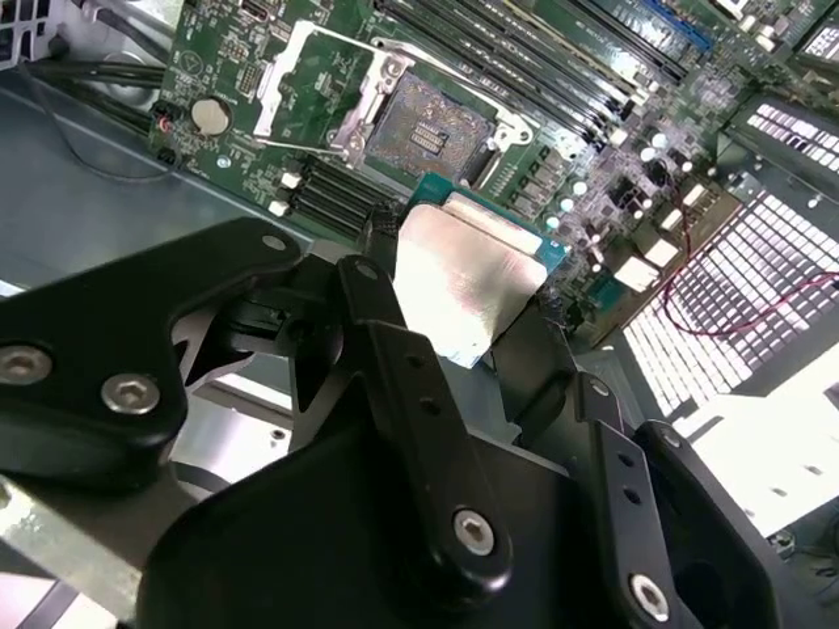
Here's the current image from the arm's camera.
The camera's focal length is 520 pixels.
| the chip width estimate | 5.5 cm. |
| estimated 3D distance, the motherboard near x=578, y=114 to the chip near x=426, y=131 | 8.5 cm. |
